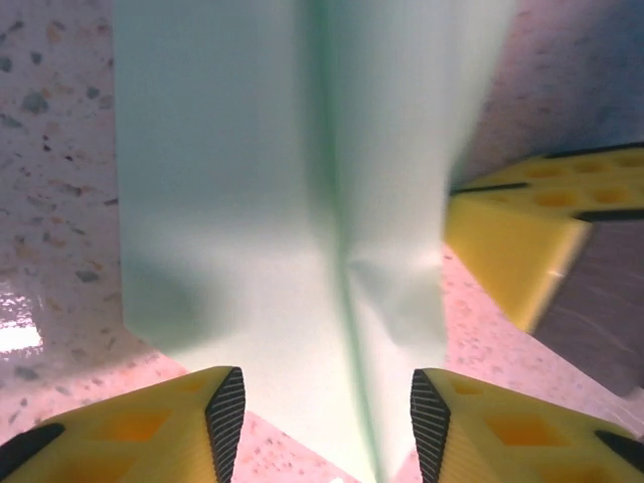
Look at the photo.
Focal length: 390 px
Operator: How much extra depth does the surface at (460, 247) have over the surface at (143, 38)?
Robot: 49 millimeters
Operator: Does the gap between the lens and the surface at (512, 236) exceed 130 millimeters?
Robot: no
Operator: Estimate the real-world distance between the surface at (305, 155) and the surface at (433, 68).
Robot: 40 millimeters
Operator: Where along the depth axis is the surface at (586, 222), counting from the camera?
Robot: 88 millimeters
